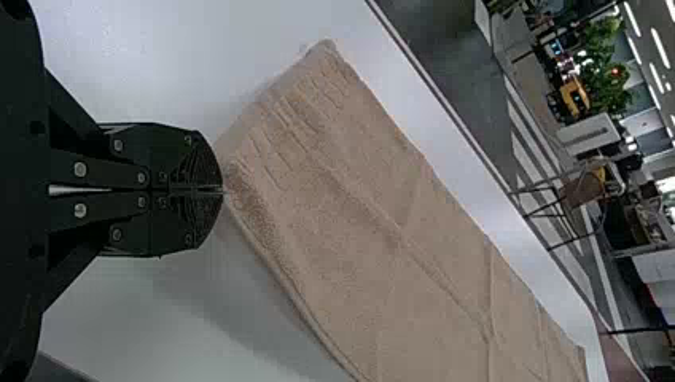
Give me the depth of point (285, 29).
Point (285, 29) sits 39.1 centimetres from the camera.
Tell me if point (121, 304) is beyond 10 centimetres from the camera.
yes
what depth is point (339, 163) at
The range from the camera to point (339, 163) is 36.6 centimetres.
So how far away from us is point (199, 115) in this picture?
The camera sees point (199, 115) at a depth of 26.8 centimetres.
